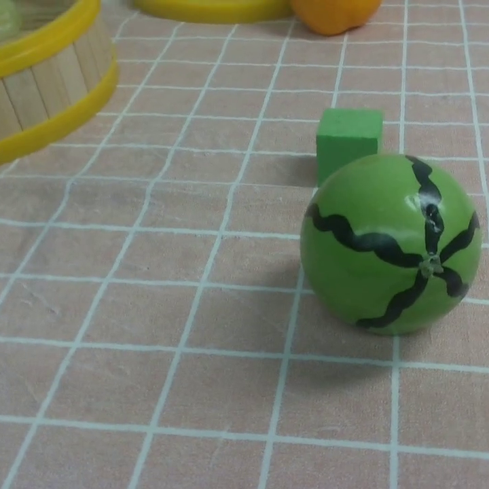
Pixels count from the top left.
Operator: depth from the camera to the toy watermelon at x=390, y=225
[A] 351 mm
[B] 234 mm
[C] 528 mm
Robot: [B] 234 mm
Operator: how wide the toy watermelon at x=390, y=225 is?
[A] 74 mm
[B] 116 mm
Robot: [A] 74 mm
